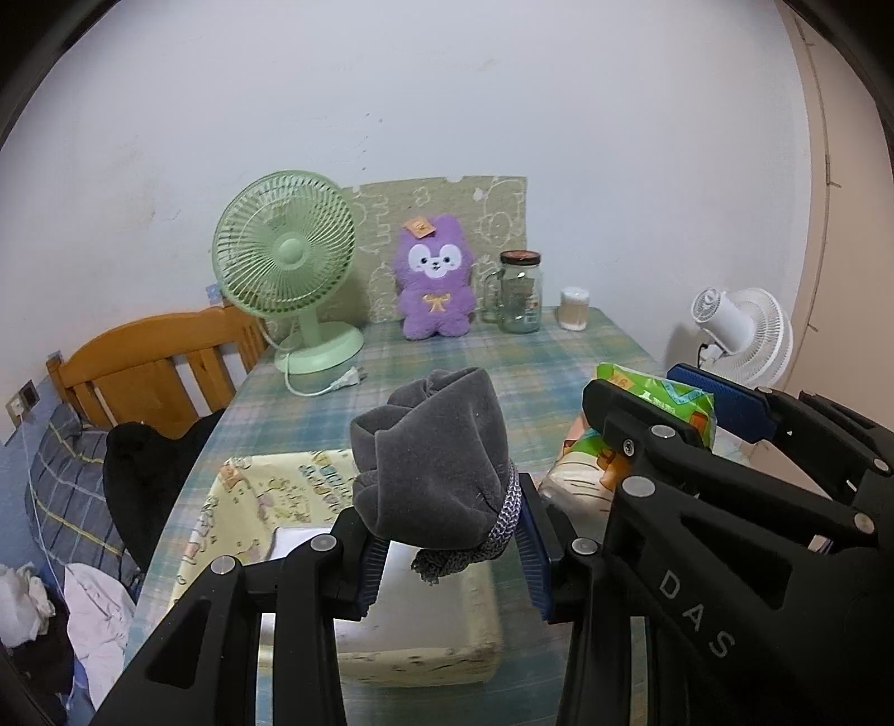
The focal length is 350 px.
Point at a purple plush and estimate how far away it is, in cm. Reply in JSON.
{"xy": [436, 301], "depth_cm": 57.2}
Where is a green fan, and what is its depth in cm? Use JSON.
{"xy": [284, 240], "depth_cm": 38.6}
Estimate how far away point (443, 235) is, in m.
0.57
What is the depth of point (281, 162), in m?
0.48
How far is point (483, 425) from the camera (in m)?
0.10
